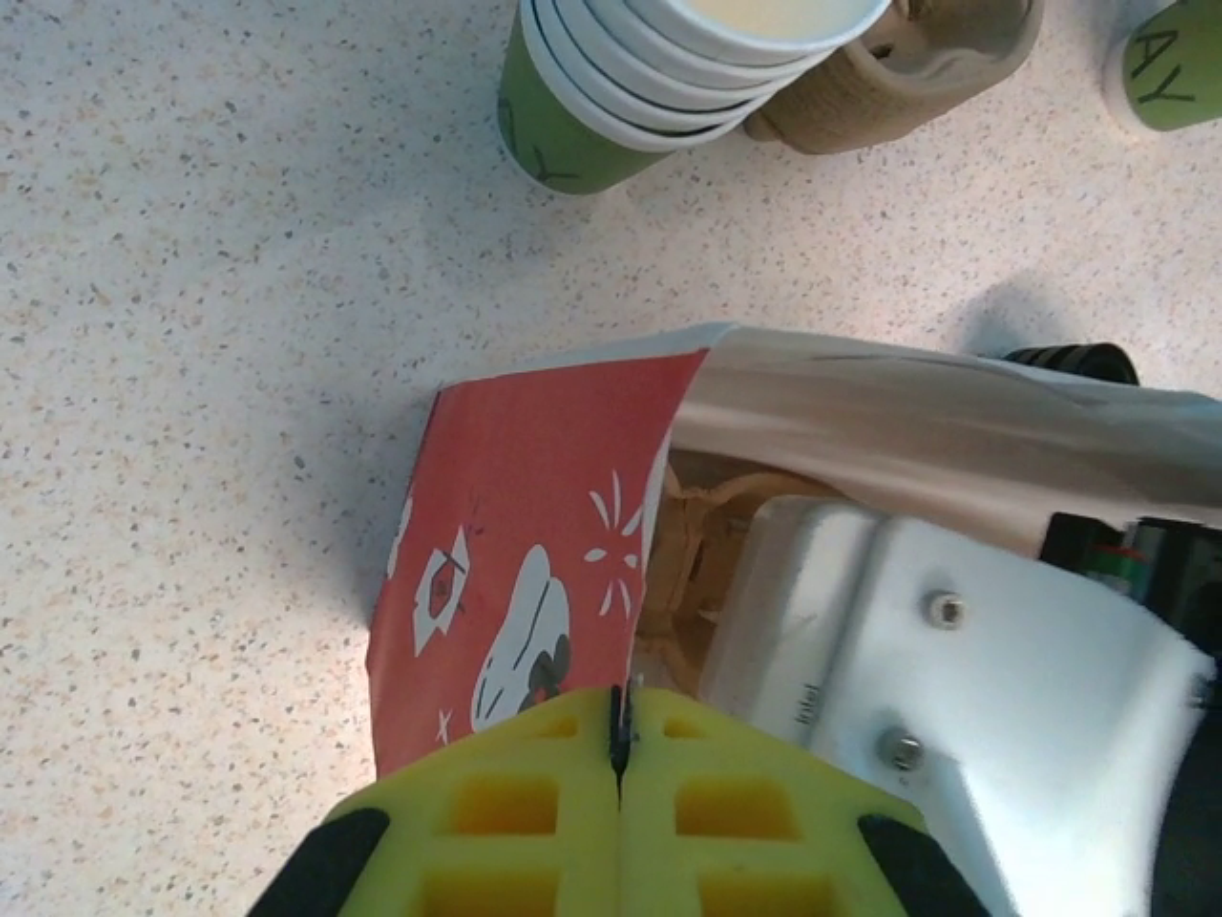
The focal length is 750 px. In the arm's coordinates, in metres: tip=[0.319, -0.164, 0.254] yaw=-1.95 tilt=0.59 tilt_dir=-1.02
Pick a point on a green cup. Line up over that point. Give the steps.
Green cup: at (569, 157)
Spot straight below the gripper: (562, 673)
Error right in the picture ≈ 0.048 m
Error up in the picture ≈ 0.143 m
Picture right, in the arm's axes = (cos(yaw), sin(yaw)) = (cos(-1.95), sin(-1.95)) = (-0.370, -0.929)
Picture up, in the arm's axes = (-sin(yaw), cos(yaw)) = (0.929, -0.370)
Move = error right × picture right + error up × picture up = 0.048 × (-0.370, -0.929) + 0.143 × (0.929, -0.370) = (0.115, -0.098) m
Goal = tip + move = (0.319, -0.164) + (0.115, -0.098) = (0.434, -0.262) m
Distance to move = √(0.115² + (-0.098)²) = 0.151 m
Lined up already (within 0.02 m)? 0.151 ≥ 0.02, so no
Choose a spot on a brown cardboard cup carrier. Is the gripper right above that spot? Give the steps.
Brown cardboard cup carrier: at (930, 56)
Spot straight below the gripper: (562, 673)
Error right in the picture ≈ 0.183 m
Error up in the picture ≈ 0.189 m
Picture right, in the arm's axes = (cos(yaw), sin(yaw)) = (cos(-1.95), sin(-1.95)) = (-0.370, -0.929)
Picture up, in the arm's axes = (-sin(yaw), cos(yaw)) = (0.929, -0.370)
Move = error right × picture right + error up × picture up = 0.183 × (-0.370, -0.929) + 0.189 × (0.929, -0.370) = (0.108, -0.240) m
Goal = tip + move = (0.319, -0.164) + (0.108, -0.240) = (0.427, -0.404) m
Distance to move = √(0.108² + (-0.240)²) = 0.263 m
Lined up (within 0.02 m)? 0.263 ≥ 0.02, so no
